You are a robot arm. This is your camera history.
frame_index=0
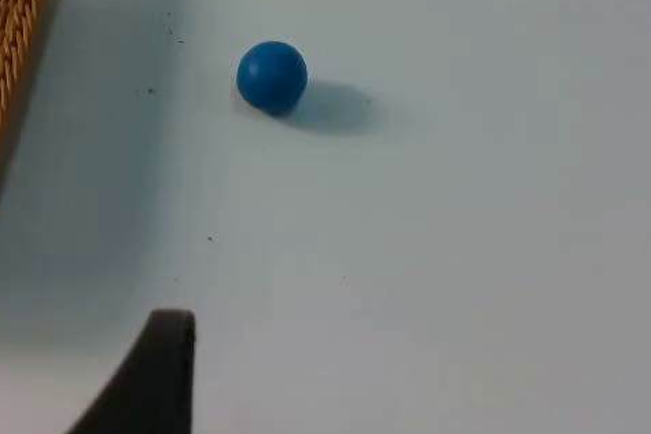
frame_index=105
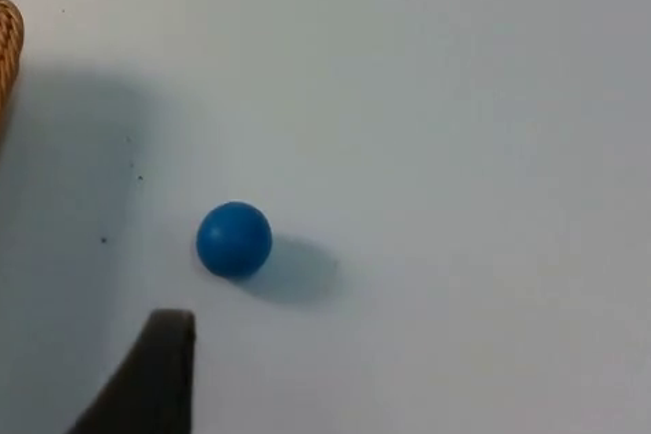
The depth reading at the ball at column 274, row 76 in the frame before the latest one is 19.6 in.
